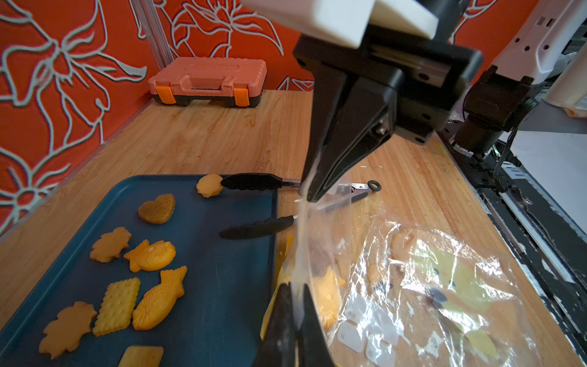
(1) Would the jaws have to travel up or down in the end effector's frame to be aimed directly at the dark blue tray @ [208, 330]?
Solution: Go down.
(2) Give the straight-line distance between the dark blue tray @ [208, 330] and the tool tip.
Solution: 7.1 inches from the fingertips.
